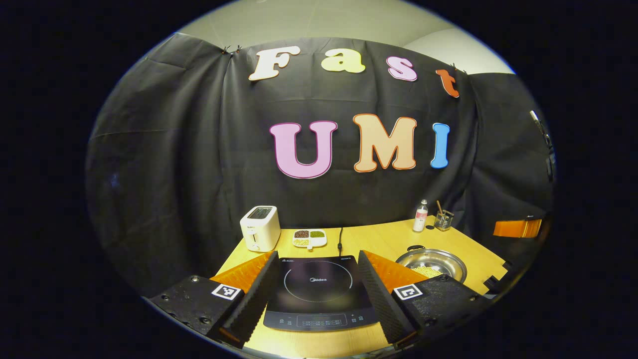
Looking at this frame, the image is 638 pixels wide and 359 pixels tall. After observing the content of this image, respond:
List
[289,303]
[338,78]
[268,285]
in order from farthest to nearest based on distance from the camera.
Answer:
1. [338,78]
2. [289,303]
3. [268,285]

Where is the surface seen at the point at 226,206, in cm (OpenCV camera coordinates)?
(-49.4, 13.4, 73.6)

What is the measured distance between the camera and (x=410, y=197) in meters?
0.750

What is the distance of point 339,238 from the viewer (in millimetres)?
684

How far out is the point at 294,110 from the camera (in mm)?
661

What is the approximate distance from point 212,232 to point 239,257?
0.935 feet

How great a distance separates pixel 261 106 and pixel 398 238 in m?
0.974

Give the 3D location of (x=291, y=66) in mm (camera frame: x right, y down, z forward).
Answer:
(-145, -712, 615)

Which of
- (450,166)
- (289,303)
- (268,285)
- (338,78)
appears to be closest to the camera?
(268,285)

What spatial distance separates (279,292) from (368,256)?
1.132ft

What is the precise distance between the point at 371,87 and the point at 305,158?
1.722 ft

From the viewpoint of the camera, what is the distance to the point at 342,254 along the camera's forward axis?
0.566 m

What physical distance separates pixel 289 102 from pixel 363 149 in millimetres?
429

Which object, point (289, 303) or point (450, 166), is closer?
point (289, 303)

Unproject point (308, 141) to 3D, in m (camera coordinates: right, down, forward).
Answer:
(-0.046, -0.216, 0.687)

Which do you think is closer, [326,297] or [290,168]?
[326,297]

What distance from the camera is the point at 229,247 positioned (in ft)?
2.396

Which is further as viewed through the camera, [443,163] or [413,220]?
[413,220]

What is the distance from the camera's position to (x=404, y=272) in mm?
91

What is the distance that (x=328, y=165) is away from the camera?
0.707 meters

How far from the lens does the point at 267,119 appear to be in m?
0.675

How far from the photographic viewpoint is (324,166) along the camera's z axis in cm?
70.8

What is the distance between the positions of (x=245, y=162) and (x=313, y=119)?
0.394 m
